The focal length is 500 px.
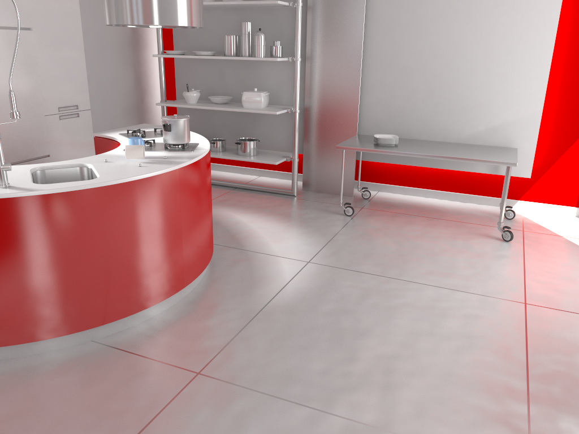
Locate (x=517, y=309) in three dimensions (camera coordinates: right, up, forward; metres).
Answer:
(1.43, -0.58, 3.15)

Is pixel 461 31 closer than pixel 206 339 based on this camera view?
No

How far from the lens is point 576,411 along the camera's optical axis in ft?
7.46

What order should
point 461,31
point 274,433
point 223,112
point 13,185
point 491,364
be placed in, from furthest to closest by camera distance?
point 223,112 > point 461,31 > point 491,364 > point 13,185 > point 274,433

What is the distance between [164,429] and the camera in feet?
6.94

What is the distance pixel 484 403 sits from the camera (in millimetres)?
2312

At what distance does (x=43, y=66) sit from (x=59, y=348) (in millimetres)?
3188

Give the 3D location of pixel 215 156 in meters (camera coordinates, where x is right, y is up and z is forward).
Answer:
(-0.80, 0.65, 5.41)

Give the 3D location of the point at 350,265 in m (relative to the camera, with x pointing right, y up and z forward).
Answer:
(0.46, -0.36, 3.74)

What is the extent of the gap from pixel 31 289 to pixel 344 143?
121 inches

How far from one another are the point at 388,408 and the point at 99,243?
5.36ft

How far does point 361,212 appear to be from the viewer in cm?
495

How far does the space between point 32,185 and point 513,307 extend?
2862 millimetres

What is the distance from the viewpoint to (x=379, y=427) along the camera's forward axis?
215 cm

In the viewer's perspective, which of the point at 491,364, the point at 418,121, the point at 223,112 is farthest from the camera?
the point at 223,112

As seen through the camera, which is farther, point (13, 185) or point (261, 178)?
point (261, 178)

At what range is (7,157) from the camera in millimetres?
4540

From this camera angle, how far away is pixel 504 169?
483 cm

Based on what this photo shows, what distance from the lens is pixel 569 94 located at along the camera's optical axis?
4.70 m

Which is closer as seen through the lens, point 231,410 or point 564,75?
point 231,410

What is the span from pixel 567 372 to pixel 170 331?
2.11 m

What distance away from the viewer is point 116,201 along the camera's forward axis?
258cm

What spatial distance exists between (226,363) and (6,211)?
50.2 inches
